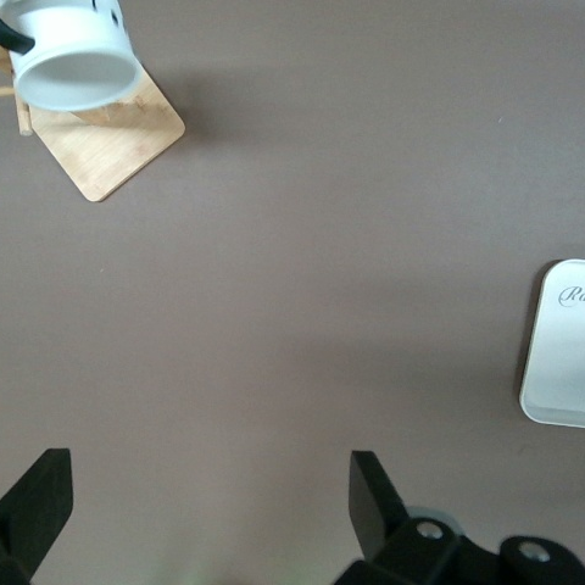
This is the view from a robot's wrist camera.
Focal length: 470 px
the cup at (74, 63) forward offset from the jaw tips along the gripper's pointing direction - 6.7 inches
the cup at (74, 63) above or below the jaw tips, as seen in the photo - above
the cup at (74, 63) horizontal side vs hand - left
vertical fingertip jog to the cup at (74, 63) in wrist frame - 8.1 inches up
